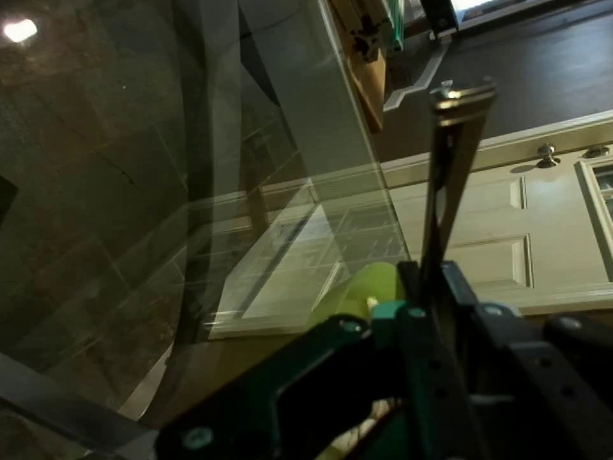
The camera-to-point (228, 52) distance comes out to 10.8 inches.
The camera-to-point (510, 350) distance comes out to 3.8 inches.
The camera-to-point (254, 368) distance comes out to 4.0 inches.
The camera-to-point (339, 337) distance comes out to 4.4 inches.
